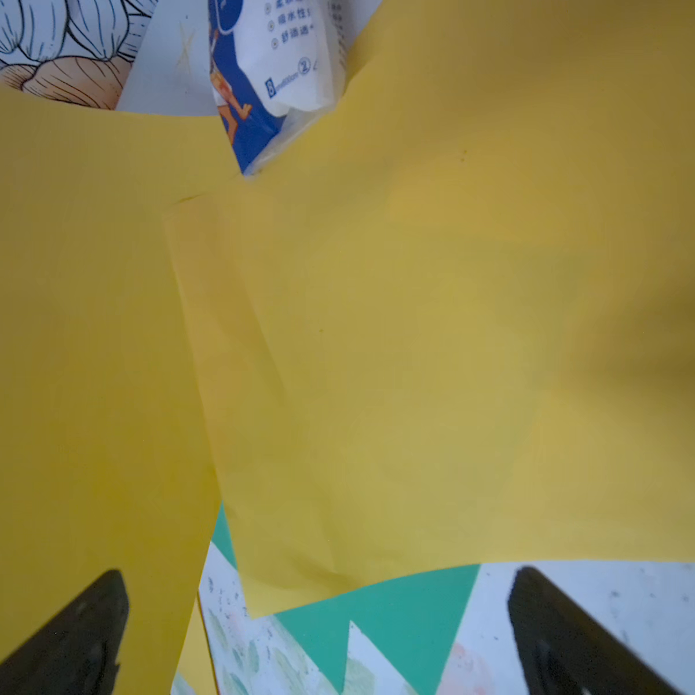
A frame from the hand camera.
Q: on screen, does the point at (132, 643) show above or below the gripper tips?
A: below
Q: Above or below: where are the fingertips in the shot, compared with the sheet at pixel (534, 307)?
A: below
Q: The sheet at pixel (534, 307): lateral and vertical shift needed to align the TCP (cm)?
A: 7.5 to the right, 4.3 up
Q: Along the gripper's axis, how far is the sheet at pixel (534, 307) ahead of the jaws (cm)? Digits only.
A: 6.9
